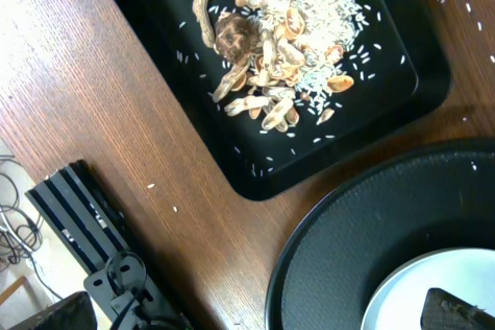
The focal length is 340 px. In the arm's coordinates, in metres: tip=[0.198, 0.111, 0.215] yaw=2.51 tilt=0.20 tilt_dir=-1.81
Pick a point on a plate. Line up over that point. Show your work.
Plate: pixel (488, 277)
Spot straight below the gripper: (279, 159)
Error right in the image ≈ 0.202 m
Error up in the image ≈ -0.109 m
Image right, in the arm's axes = (cos(yaw), sin(yaw)) = (cos(2.51), sin(2.51)) = (-0.807, 0.590)
Image up, in the arm's axes = (-sin(yaw), cos(yaw)) = (-0.590, -0.807)
Move = error right · image right + error up · image up = 0.202 · (-0.807, 0.590) + (-0.109) · (-0.590, -0.807) = (-0.099, 0.207) m
New position = tip + move = (0.198, 0.111) + (-0.099, 0.207) = (0.099, 0.318) m
Length of the move = √((-0.099)² + 0.207²) = 0.229 m
Lined up already (within 0.02 m)? 0.229 ≥ 0.02, so no
